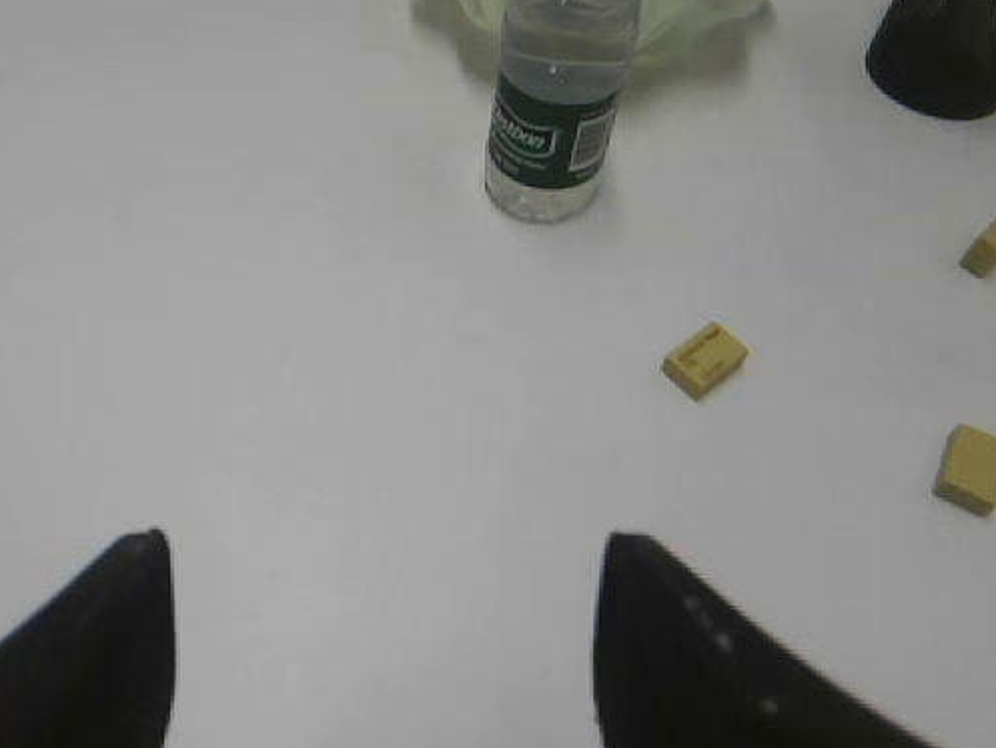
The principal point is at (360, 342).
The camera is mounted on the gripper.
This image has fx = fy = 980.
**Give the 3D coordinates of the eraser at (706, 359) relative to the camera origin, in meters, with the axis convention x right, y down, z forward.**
[0.152, 0.008, 0.435]

